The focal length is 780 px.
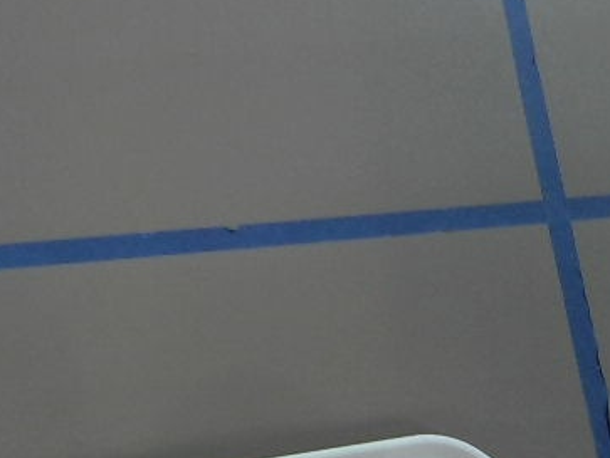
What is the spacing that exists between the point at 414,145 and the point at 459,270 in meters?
0.055

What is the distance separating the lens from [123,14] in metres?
0.320

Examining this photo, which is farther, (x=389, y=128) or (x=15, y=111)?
(x=389, y=128)

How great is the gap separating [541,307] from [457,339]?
37mm

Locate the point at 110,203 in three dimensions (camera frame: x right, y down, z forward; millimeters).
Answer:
(-75, -10, 299)

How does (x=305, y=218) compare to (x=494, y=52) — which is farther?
(x=494, y=52)

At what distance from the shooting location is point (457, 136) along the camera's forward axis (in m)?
0.327

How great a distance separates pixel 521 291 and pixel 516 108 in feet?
0.257

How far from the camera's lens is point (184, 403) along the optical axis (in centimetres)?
28.4

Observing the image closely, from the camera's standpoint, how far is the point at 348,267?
0.306m

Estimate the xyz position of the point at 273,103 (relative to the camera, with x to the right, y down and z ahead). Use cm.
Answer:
(-1.3, -5.2, 31.9)

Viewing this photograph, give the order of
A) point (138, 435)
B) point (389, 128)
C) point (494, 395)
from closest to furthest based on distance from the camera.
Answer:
point (138, 435) → point (494, 395) → point (389, 128)

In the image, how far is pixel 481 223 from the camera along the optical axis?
0.319 m

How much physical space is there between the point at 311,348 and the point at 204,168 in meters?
0.082

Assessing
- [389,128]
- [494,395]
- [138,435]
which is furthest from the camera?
[389,128]

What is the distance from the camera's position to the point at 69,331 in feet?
0.932

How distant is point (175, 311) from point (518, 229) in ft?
0.462

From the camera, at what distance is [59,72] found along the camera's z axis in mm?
309

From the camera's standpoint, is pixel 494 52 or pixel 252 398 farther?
pixel 494 52

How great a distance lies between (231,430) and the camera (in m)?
0.284

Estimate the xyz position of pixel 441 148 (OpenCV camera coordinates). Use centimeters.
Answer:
(5.6, -3.3, 32.5)

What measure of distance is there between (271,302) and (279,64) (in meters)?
0.100

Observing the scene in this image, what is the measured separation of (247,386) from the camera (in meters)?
0.288
